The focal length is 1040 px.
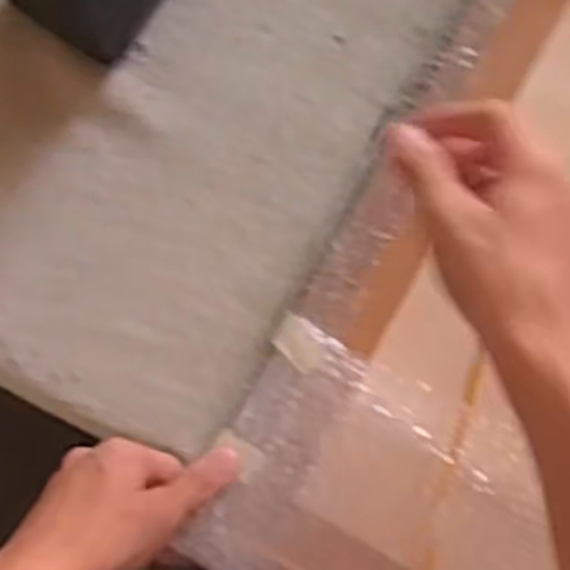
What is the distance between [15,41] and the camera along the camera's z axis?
1.932 ft

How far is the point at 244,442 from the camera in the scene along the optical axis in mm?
555

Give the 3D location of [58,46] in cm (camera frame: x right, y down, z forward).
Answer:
(-13.2, -13.8, 58.9)

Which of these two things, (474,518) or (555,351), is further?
(474,518)

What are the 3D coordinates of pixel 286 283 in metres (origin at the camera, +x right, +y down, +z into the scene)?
(0.001, -0.001, 0.580)

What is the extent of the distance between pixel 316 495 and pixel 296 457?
0.022 metres

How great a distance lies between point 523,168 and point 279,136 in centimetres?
18.1

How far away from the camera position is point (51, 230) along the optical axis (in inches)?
23.00

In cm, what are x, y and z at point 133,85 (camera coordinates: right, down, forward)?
(-8.7, -11.5, 58.9)

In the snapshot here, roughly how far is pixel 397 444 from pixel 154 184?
195mm

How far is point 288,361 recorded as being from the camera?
558mm

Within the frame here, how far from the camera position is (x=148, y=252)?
1.903ft

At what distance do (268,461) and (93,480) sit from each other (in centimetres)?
9.3

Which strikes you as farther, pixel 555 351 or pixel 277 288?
pixel 277 288

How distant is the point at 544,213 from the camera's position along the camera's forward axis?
16.81 inches

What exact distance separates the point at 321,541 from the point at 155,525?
0.304ft

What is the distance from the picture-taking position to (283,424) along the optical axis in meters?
0.556

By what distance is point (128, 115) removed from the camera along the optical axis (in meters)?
0.587

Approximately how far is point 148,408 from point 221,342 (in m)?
0.054

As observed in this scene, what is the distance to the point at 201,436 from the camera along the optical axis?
1.862ft

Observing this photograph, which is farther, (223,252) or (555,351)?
(223,252)
